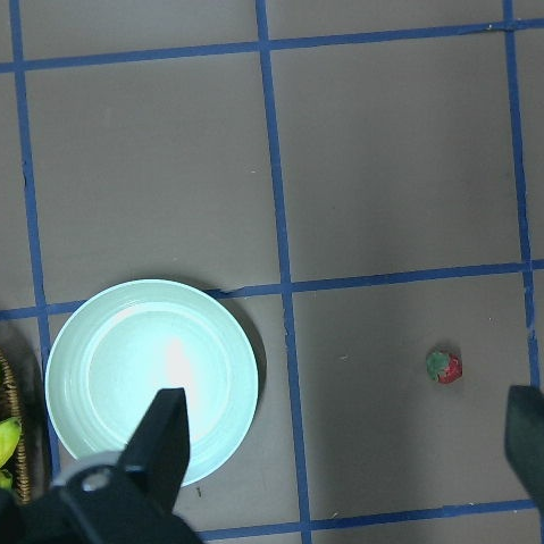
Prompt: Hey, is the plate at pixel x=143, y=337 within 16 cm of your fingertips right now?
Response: no

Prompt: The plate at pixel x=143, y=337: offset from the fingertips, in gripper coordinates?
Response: left: 17.6 cm, down: 9.6 cm and forward: 33.1 cm

